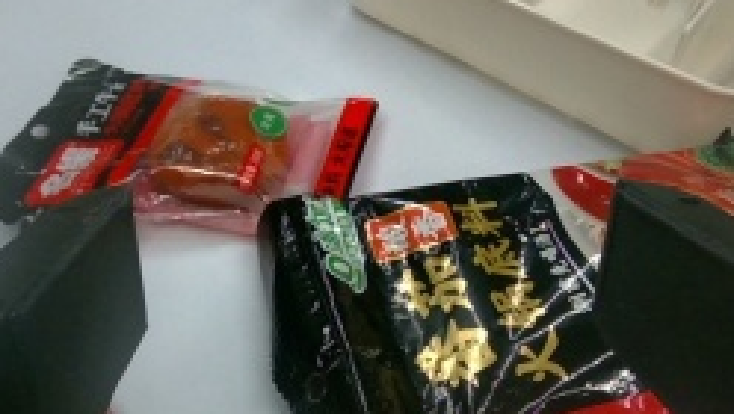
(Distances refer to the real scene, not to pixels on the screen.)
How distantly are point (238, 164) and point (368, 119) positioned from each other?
7.1 centimetres

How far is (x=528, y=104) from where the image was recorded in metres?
0.330

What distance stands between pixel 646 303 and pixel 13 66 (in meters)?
0.345

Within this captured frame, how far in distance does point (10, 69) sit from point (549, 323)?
298 mm

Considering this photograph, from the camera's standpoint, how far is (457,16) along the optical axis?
0.320 m

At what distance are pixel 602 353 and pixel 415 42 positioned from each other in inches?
8.30

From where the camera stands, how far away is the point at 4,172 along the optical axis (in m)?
0.262

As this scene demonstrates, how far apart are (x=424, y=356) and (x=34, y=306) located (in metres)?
0.159

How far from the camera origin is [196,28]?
1.193ft

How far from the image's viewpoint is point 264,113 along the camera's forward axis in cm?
28.5

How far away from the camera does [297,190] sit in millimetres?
264

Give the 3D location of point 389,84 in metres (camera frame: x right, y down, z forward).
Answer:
(0.011, -0.063, 0.336)

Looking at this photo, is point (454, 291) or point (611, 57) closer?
point (454, 291)

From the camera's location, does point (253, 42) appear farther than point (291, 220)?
Yes

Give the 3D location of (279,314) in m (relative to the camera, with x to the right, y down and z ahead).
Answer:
(-0.030, 0.037, 0.218)

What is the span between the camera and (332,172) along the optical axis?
0.274m

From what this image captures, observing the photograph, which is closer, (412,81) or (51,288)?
(51,288)

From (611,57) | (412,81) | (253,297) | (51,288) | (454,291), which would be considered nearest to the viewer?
(51,288)

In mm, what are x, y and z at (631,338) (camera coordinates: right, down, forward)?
(39, 20, 97)

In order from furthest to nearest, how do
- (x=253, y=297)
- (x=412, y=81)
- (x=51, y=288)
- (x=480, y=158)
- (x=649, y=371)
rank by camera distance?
(x=412, y=81) → (x=480, y=158) → (x=253, y=297) → (x=649, y=371) → (x=51, y=288)

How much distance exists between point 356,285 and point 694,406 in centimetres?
14.3

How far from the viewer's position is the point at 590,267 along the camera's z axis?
0.224 meters

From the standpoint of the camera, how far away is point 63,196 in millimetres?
252
